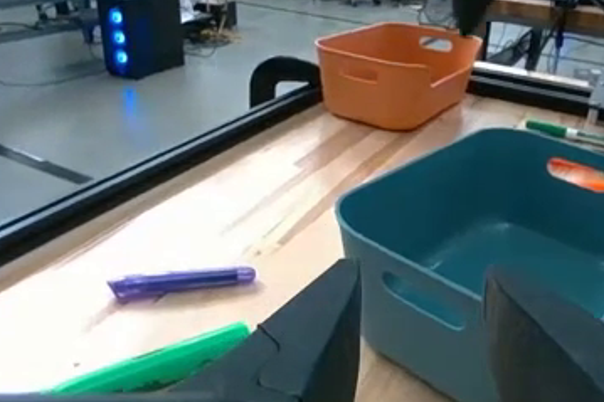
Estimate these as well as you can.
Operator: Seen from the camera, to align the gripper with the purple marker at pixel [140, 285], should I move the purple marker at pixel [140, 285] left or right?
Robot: right
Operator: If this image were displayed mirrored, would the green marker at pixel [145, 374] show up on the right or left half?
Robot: right
